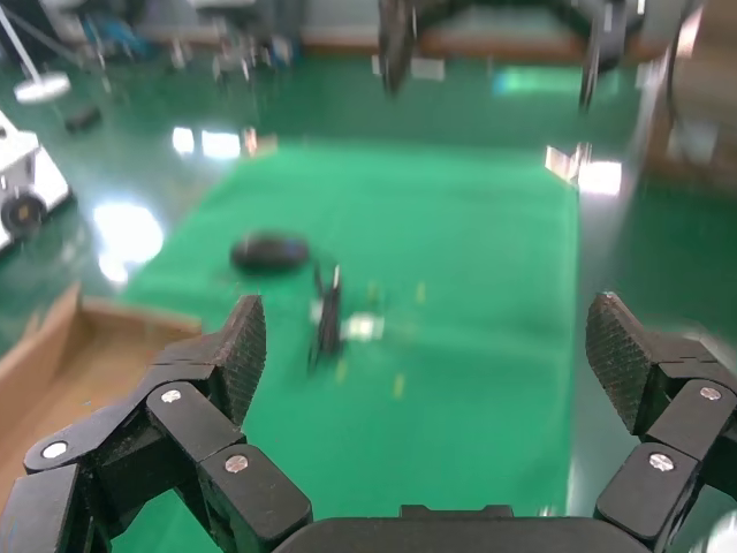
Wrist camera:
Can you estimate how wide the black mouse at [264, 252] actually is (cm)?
I'd say 5.3 cm.
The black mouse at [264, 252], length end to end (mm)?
I make the black mouse at [264, 252] about 108 mm.
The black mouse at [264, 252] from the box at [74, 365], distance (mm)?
Best guess: 259 mm.
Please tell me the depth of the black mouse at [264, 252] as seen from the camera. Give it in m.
Looks like 0.674 m.
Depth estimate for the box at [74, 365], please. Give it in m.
0.581 m, roughly.
